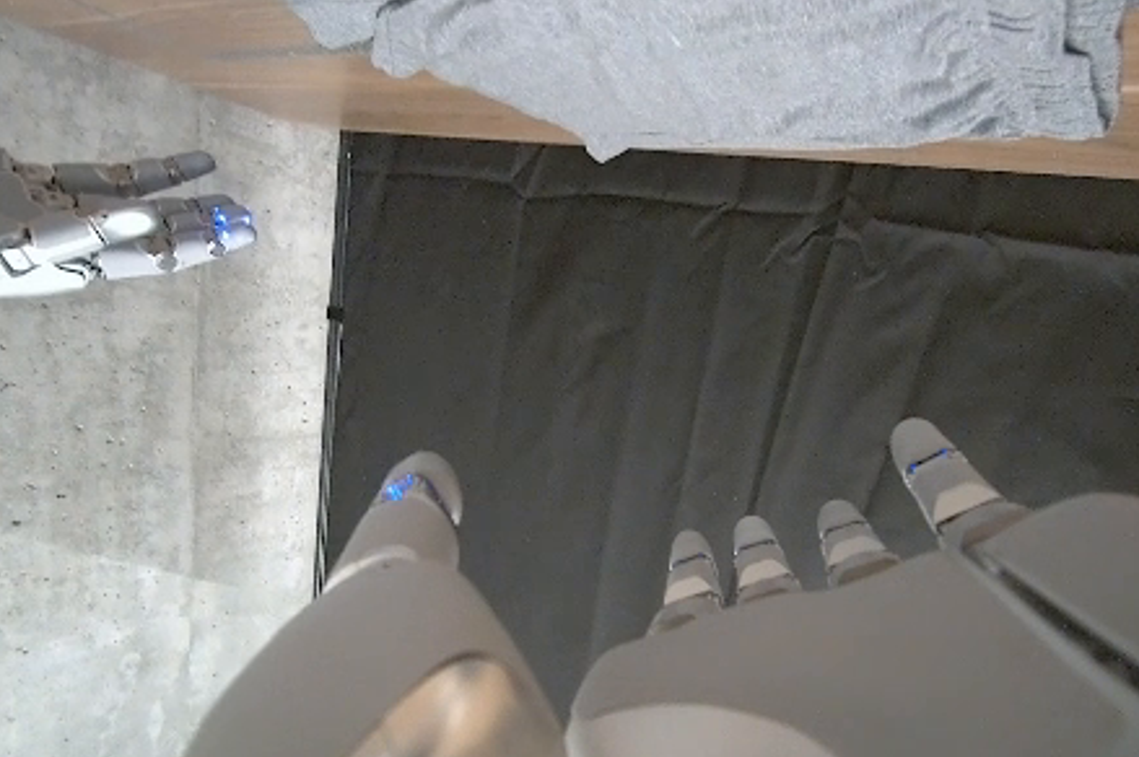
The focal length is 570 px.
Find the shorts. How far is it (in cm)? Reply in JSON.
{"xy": [751, 53], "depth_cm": 34.9}
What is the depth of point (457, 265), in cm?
82.3
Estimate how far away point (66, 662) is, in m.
0.94
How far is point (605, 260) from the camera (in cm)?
69.0
